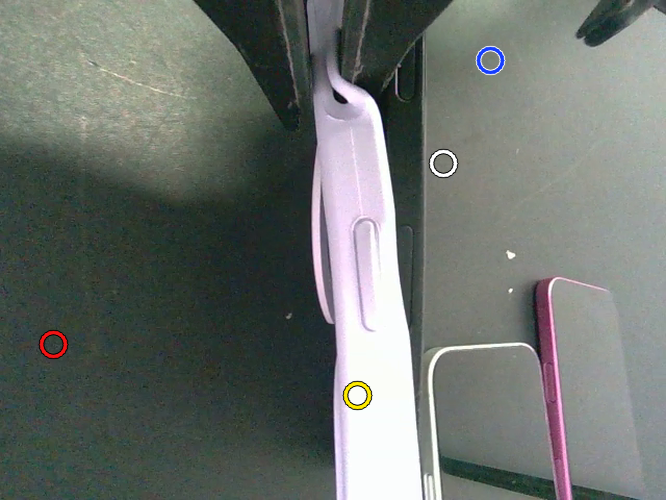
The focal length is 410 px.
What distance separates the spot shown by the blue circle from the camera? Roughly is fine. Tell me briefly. Roughly 22 cm.
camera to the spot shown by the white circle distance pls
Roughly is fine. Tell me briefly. About 18 cm from the camera.
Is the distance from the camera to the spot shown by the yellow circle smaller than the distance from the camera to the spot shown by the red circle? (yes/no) yes
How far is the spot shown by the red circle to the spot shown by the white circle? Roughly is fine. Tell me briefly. Close to 16 cm.
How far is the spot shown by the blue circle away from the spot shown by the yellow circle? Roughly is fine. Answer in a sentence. My estimate is 22 cm.
